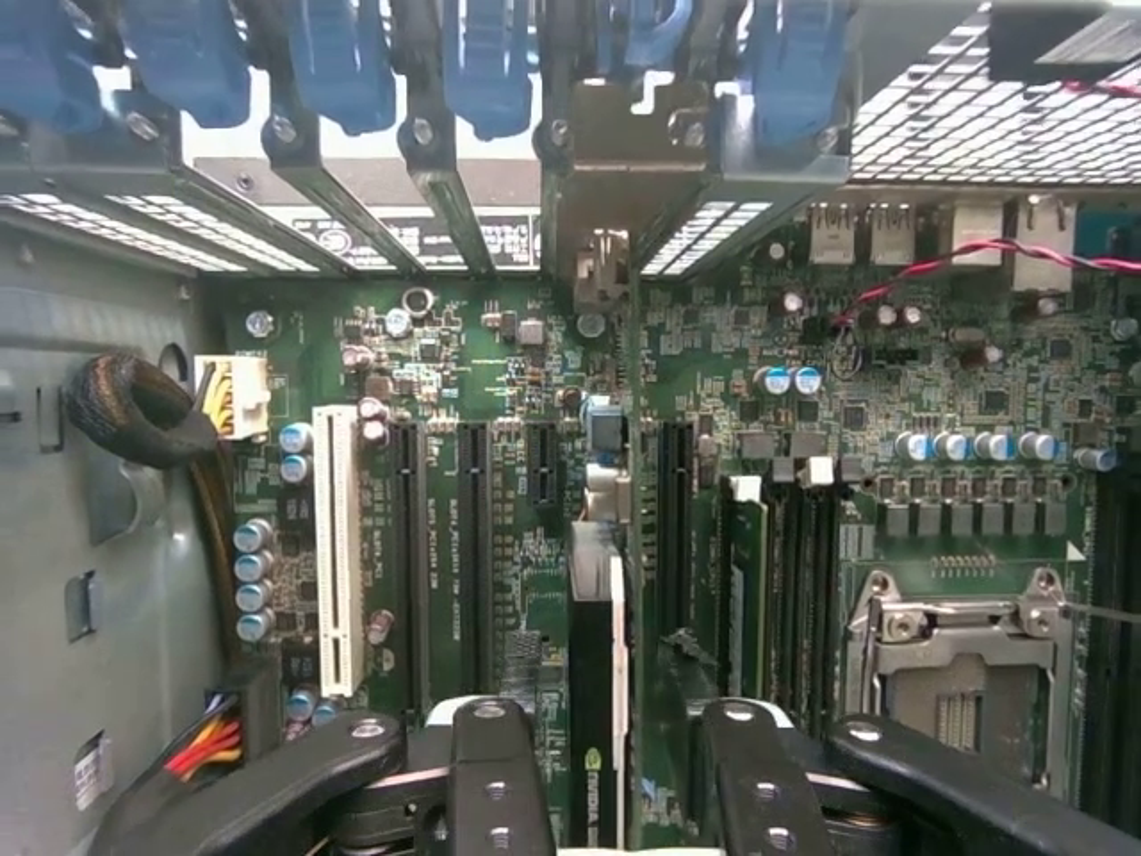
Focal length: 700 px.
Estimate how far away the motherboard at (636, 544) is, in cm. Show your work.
Actual size ≈ 27.1 cm
Opposite edges: (240, 588), (1094, 494)
Size in the image = √((1094 − 240)² + (588 − 494)²) = 859 px
Depth = focal length × actual size / size in the image = 700 × 27.1 / 859 = 22.1 cm
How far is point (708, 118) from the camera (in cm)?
10.3
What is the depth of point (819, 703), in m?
0.22
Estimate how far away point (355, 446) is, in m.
0.21
